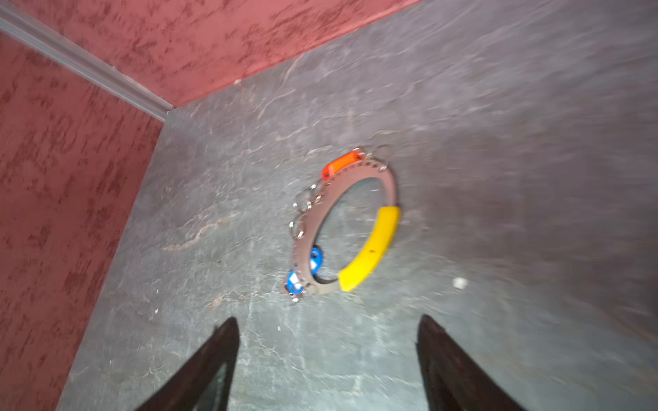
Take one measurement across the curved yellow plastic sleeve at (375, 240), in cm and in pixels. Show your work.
True size: about 8.3 cm
Endpoints: (344, 291), (397, 206)
Size in pixels = sqrt((397 - 344)^2 + (291 - 206)^2) = 100 px
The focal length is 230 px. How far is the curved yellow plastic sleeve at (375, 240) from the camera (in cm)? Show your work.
Distance = focal length * true size / size in pixels = 230 * 8.3 / 100 = 19.1 cm
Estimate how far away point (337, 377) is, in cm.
19.0
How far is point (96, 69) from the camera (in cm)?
50.4
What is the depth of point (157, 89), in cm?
56.3
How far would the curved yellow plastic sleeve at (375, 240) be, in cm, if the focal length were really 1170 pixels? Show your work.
Distance = focal length * true size / size in pixels = 1170 * 8.3 / 100 = 97.1 cm
